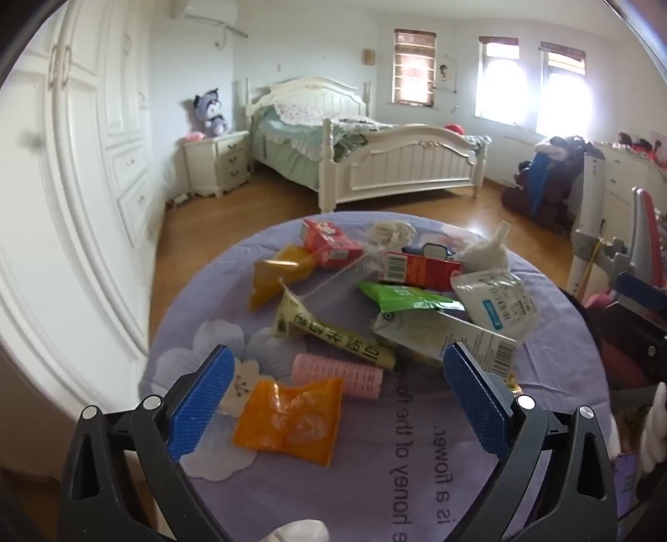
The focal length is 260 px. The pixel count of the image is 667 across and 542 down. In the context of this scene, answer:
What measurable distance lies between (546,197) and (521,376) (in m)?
2.655

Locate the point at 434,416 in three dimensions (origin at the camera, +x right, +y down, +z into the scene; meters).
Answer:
(0.085, 0.118, 0.186)

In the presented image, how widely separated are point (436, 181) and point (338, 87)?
2230mm

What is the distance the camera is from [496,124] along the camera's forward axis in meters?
2.504

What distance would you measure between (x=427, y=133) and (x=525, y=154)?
1831mm

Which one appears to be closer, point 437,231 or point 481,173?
point 437,231

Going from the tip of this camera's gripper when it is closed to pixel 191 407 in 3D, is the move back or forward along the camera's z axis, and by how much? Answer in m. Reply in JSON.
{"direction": "back", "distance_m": 0.059}

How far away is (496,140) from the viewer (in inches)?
102.31

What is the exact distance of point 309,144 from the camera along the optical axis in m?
1.533

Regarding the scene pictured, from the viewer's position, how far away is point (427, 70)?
281.4 centimetres

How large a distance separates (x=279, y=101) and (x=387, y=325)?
11.303 ft

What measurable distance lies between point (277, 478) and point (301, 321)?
5.41 inches

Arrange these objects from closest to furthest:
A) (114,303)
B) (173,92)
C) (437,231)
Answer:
1. (437,231)
2. (114,303)
3. (173,92)

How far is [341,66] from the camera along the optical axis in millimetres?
2767

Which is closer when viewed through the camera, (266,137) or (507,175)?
(266,137)

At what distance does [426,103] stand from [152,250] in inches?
160.35

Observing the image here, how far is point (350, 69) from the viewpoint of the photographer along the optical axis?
9.340 ft

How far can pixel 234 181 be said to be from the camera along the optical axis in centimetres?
239.8

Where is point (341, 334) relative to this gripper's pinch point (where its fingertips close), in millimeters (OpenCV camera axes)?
(6, 14, 91)

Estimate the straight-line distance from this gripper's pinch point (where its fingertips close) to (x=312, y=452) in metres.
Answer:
0.098

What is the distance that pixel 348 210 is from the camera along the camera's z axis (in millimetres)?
1866

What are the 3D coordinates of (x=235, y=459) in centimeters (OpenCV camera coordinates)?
(-7.6, 13.8, 15.0)

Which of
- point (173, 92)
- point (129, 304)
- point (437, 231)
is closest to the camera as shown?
point (437, 231)

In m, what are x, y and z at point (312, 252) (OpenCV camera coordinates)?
(-0.032, -0.036, 0.350)

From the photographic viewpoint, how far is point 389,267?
0.898 feet

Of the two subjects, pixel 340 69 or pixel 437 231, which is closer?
pixel 437 231

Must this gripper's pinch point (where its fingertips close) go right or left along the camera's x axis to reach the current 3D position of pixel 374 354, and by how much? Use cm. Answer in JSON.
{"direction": "right", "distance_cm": 3.3}
